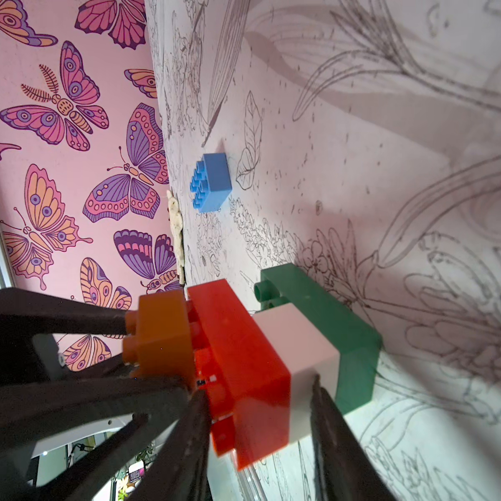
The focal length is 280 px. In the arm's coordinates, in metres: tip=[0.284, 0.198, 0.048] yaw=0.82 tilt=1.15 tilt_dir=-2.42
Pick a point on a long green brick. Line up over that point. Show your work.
Long green brick: pixel (285, 286)
Where the gripper would land: (262, 405)
Offset right in the picture ≈ -0.040 m (measured in the arm's xy plane; from this camera angle, the point appears right of the landing spot)
Offset up in the picture ≈ 0.016 m
Picture right, in the arm's axes = (cos(yaw), sin(yaw)) = (cos(0.82), sin(0.82)) = (0.682, 0.731)
Picture up, in the arm's axes = (-sin(yaw), cos(yaw)) = (-0.731, 0.682)
Move = offset right × picture right + offset up × picture up = -0.040 × (0.682, 0.731) + 0.016 × (-0.731, 0.682) = (-0.039, -0.018) m
New position = tip + move = (0.284, 0.198) + (-0.039, -0.018) = (0.245, 0.180) m
Distance to move = √((-0.039)² + (-0.018)²) = 0.043 m
Lined up already (within 0.02 m)? 0.043 ≥ 0.02, so no
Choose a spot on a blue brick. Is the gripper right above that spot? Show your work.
Blue brick: pixel (210, 183)
Where the gripper would land: (262, 405)
Offset right in the picture ≈ -0.166 m
Offset up in the picture ≈ 0.041 m
Picture right, in the arm's axes = (cos(yaw), sin(yaw)) = (cos(0.82), sin(0.82)) = (0.682, 0.731)
Picture up, in the arm's axes = (-sin(yaw), cos(yaw)) = (-0.731, 0.682)
Move = offset right × picture right + offset up × picture up = -0.166 × (0.682, 0.731) + 0.041 × (-0.731, 0.682) = (-0.143, -0.093) m
New position = tip + move = (0.284, 0.198) + (-0.143, -0.093) = (0.141, 0.105) m
Distance to move = √((-0.143)² + (-0.093)²) = 0.171 m
Lined up (within 0.02 m)? 0.171 ≥ 0.02, so no
